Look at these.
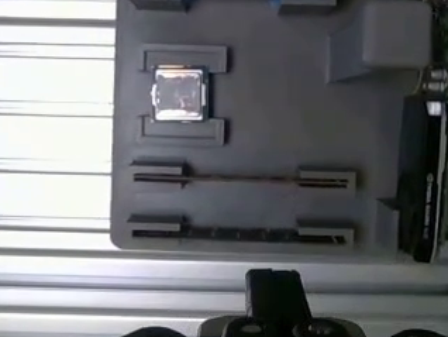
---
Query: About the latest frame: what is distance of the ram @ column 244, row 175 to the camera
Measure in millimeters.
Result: 372
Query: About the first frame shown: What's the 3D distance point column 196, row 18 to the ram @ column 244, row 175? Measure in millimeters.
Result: 108
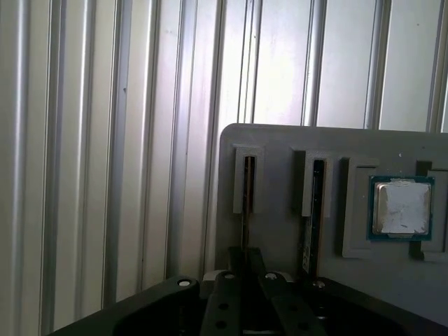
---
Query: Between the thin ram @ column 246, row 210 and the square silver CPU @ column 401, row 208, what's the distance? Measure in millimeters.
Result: 85
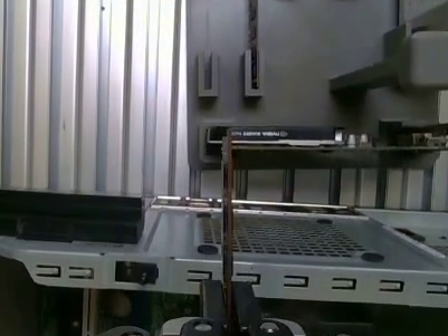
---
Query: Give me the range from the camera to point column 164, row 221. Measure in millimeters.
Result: 274
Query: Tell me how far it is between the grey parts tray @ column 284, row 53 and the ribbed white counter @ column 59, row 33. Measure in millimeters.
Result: 182
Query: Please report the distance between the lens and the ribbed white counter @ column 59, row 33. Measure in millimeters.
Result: 346
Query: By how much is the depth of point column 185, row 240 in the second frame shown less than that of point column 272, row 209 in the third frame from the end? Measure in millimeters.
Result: 203
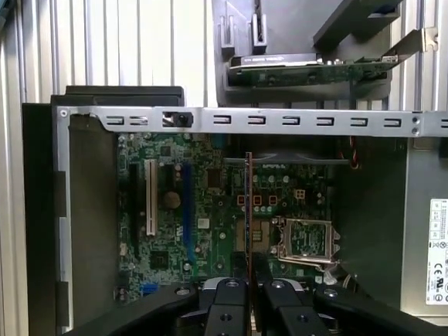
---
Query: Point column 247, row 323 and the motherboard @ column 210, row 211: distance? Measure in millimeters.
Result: 260
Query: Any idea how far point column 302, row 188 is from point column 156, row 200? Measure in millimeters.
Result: 169
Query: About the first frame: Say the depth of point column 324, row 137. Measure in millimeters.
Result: 368
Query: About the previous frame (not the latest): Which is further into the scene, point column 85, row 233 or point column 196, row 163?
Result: point column 196, row 163
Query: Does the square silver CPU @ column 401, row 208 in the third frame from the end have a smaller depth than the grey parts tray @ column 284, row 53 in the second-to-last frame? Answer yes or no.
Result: yes
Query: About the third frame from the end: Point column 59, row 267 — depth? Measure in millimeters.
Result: 173
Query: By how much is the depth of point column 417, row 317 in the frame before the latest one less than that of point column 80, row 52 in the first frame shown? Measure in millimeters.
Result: 109
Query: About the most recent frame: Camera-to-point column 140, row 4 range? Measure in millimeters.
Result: 353
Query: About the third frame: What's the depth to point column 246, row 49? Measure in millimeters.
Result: 351
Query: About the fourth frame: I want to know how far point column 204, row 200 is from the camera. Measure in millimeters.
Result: 356
